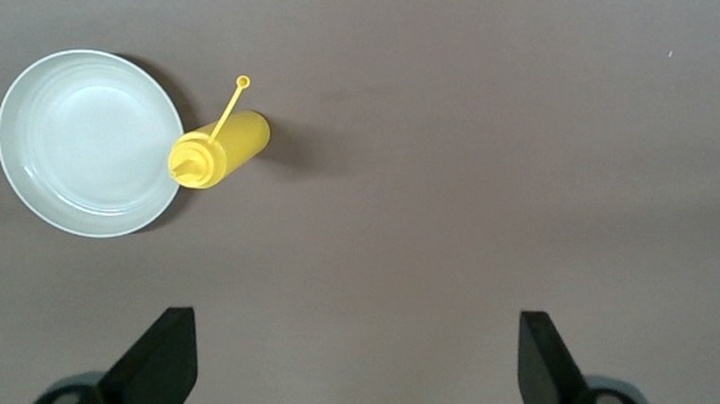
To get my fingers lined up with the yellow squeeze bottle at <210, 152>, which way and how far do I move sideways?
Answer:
Estimate: 135 millimeters left.
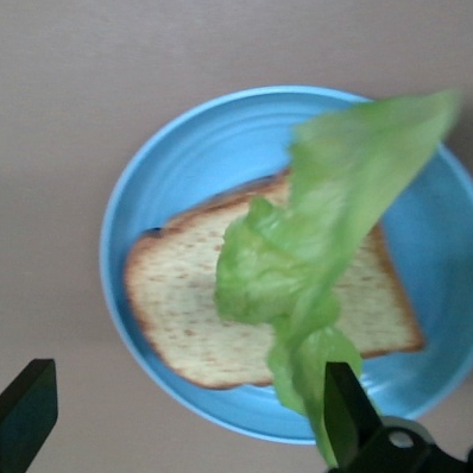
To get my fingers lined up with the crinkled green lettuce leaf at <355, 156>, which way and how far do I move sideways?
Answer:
Estimate: 55 millimeters right.
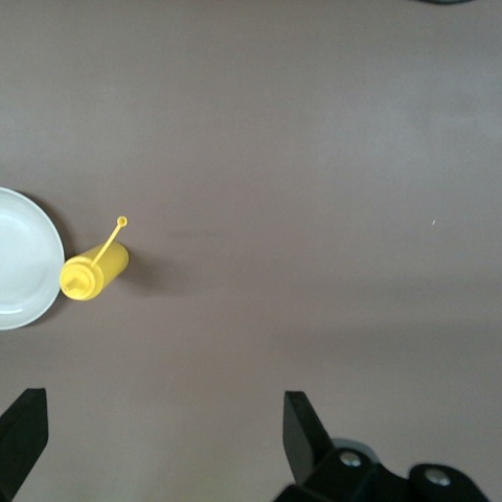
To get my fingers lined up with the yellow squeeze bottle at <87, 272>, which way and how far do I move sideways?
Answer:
Estimate: 98 millimeters left.
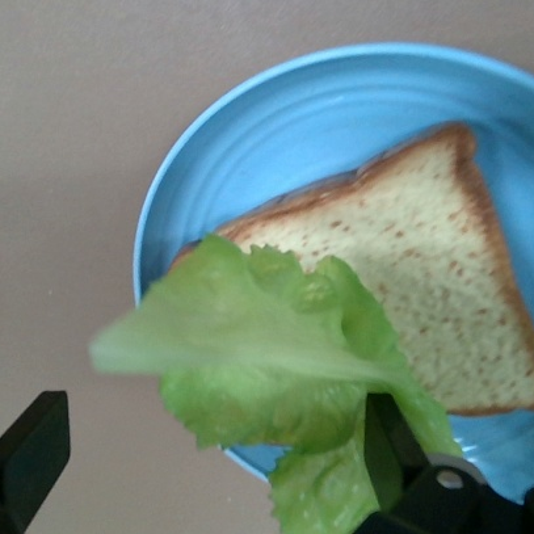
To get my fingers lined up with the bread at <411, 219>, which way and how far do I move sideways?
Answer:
Estimate: 66 millimeters right.
